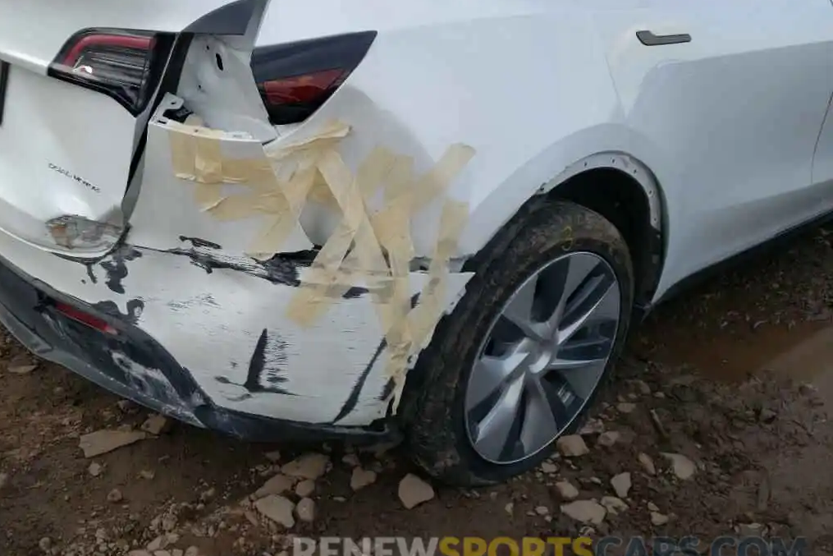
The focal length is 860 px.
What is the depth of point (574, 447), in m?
2.387
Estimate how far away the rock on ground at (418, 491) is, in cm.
221.5
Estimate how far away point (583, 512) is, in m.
2.188
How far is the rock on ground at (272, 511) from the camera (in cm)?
215.4
